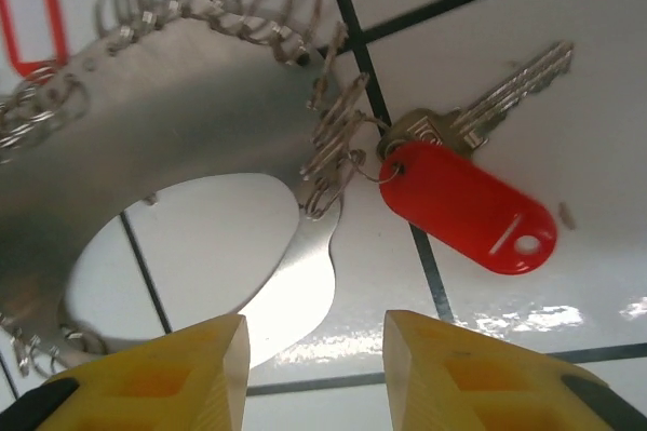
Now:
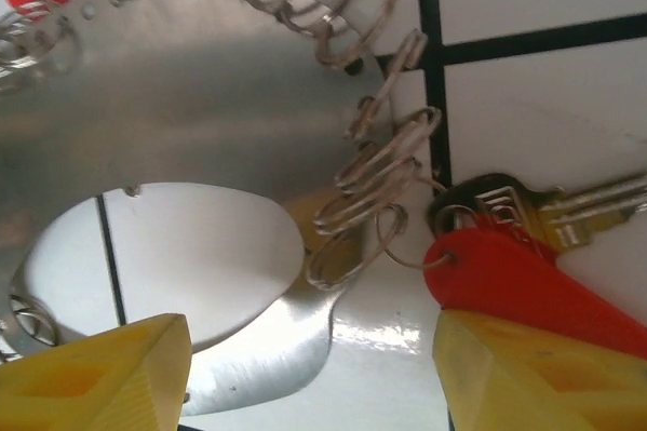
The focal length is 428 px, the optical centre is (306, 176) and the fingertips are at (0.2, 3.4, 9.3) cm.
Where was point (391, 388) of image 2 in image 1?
[388, 296]
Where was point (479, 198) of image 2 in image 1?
[409, 130]
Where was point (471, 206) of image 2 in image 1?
[405, 138]
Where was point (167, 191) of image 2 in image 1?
[180, 191]
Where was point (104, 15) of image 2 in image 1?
[103, 65]
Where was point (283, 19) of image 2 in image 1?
[244, 37]
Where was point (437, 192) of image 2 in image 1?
[382, 131]
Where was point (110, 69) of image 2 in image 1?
[116, 106]
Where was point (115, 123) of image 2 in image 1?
[126, 149]
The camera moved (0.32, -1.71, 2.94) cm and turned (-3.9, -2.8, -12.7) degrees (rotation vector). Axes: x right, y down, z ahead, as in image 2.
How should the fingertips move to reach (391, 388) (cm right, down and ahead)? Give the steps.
In image 1: (388, 296)
Lens distortion: small
With the camera's turn undone = (388, 296) rotated by (3.9, 2.8, 12.7) degrees = (383, 283)
Shift in y = 283 − 388 = -105 px
Pixels from centre = 283 − 176 = 107 px
Depth = (focal length × move down − pixels from centre × move ahead) / shift = (428 × (-1.71) − 107 × 2.94) / (-105) = (-731.88 − 314.58) / (-105) = -1046.46 / (-105) = 10.0 cm
Right of the camera = (x − centre x) × depth / focal length = (391 − 306) × 10.0 / 428 = 2.0 cm
Down from the camera = (y − centre y) × depth / focal length = (388 − 176) × 10.0 / 428 = 5.0 cm
Offset = (right, down, depth) − fingertips = (2.0, 5.0, 10.0) − (0.2, 3.4, 9.3) = (1.8, 1.6, 0.7) cm
Between the fingers? maybe
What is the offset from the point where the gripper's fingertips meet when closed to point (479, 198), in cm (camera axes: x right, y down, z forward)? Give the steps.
In image 1: (409, 130)
Lens distortion: small
With the camera's turn undone = (409, 130) rotated by (3.9, 2.8, 12.7) degrees = (443, 126)
Shift in y = 126 − 198 = -72 px
Pixels from centre = 126 − 176 = -50 px
Depth = (focal length × move down − pixels from centre × move ahead) / shift = (428 × (-1.71) − (-50) × 2.94) / (-72) = (-731.88 − (-147)) / (-72) = -584.88 / (-72) = 8.1 cm
Right of the camera = (x − centre x) × depth / focal length = (479 − 306) × 8.1 / 428 = 3.3 cm
Down from the camera = (y − centre y) × depth / focal length = (198 − 176) × 8.1 / 428 = 0.4 cm
Offset = (right, down, depth) − fingertips = (3.3, 0.4, 8.1) − (0.2, 3.4, 9.3) = (3.1, -3.0, -1.2) cm
Between the fingers? no
